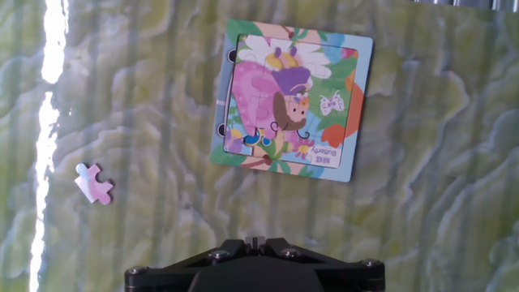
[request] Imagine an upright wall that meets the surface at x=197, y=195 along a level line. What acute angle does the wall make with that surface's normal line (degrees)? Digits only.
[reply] 0
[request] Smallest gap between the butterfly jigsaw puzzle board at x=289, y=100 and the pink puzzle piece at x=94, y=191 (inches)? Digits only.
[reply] 4
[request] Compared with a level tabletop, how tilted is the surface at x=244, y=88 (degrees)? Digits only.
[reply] 1
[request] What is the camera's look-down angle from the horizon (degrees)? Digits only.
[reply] 85
